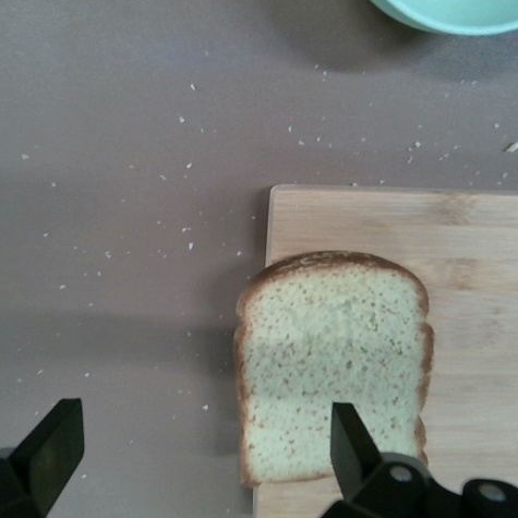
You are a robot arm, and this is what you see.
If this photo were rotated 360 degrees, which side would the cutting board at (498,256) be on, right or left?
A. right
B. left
A
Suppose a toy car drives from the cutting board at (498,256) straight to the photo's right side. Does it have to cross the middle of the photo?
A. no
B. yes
A
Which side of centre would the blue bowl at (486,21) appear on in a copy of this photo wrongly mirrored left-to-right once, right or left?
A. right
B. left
B
